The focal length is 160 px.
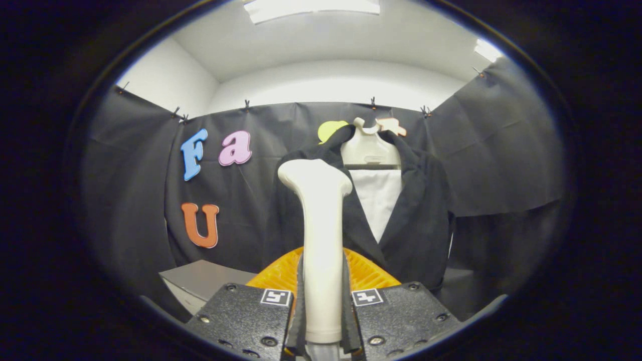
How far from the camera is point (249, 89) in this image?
1.123 m

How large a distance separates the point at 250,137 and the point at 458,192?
1140 mm

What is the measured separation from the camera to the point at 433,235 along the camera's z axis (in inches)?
10.42

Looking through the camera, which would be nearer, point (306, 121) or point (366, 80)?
point (306, 121)

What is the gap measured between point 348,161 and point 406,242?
0.704 feet

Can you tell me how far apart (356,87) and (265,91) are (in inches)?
29.13

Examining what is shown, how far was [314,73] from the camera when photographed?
3.593 ft

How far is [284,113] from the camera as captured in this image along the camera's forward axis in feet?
2.719

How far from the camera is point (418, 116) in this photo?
87.4 cm

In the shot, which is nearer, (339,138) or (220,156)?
(339,138)

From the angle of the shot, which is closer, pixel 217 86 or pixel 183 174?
pixel 183 174

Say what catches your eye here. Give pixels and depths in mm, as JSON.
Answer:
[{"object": "dark jacket", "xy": [416, 220], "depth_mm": 271}]

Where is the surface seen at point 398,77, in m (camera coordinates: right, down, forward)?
(0.666, -1.112, 1.024)

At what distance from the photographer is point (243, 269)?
676 millimetres

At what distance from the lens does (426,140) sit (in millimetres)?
849

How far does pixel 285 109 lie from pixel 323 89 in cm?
44.5

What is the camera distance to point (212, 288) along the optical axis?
0.323m

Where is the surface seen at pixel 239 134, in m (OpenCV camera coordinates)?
(-0.466, -0.338, 0.787)
